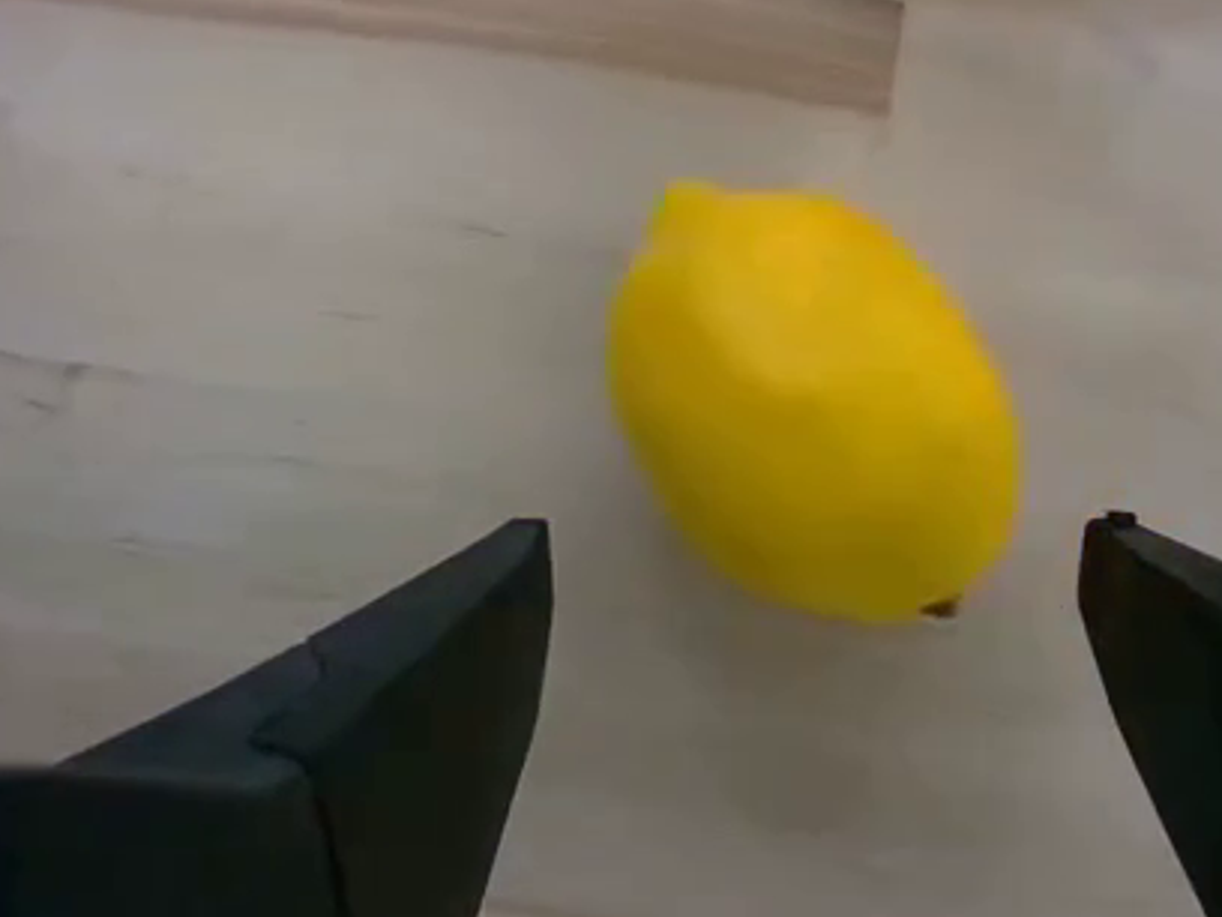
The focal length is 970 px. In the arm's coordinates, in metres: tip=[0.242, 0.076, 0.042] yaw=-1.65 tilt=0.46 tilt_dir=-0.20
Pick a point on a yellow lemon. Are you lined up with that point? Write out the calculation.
Yellow lemon: at (810, 406)
Going straight down, the gripper lands at: (806, 551)
Gap right in the picture ≈ 0.000 m
Gap up in the picture ≈ 0.018 m
Picture right, in the arm's axes = (cos(yaw), sin(yaw)) = (cos(-1.65), sin(-1.65)) = (-0.079, -0.997)
Picture up, in the arm's axes = (-sin(yaw), cos(yaw)) = (0.997, -0.079)
Move = gap right * picture right + gap up * picture up = 0.000 * (-0.079, -0.997) + 0.018 * (0.997, -0.079) = (0.018, -0.001) m
New position = tip + move = (0.242, 0.076) + (0.018, -0.001) = (0.260, 0.075) m
Length of the move = sqrt(0.018^2 + (-0.001)^2) = 0.018 m
Lined up (within 0.02 m)? 0.018 < 0.02, so yes
